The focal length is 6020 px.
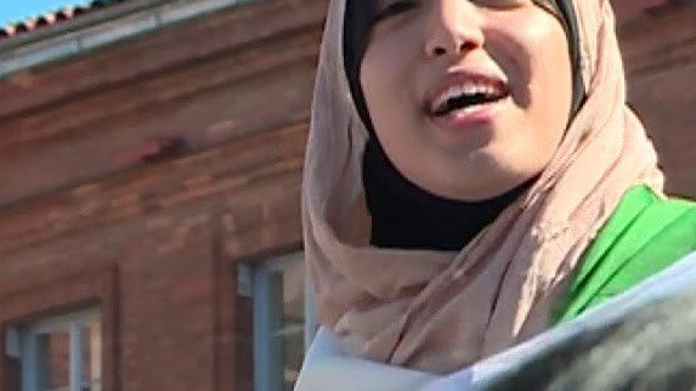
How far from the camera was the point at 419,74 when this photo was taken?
17.8ft

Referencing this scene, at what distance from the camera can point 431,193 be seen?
5465 millimetres

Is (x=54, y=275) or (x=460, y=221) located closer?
(x=460, y=221)

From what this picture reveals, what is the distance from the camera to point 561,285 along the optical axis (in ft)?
17.5

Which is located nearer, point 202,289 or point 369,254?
point 369,254

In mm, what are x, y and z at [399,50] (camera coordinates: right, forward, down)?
(46, 5464, -132)

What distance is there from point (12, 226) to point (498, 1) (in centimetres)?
3268

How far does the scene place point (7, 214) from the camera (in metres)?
38.1

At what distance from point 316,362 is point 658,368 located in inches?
138

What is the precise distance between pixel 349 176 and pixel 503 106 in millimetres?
263

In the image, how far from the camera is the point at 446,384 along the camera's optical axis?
5376mm

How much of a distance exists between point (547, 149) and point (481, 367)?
0.90 ft

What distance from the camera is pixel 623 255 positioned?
5.35m

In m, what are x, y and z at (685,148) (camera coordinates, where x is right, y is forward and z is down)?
(1.82, 32.48, -0.25)

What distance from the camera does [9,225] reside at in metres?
38.1

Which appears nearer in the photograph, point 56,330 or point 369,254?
point 369,254

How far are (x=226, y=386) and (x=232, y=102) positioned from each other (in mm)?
1718

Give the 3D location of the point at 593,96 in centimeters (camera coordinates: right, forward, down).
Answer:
(22, 549, -9)

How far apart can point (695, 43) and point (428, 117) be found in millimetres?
26906

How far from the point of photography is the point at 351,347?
5.63 meters

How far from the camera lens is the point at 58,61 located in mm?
36415
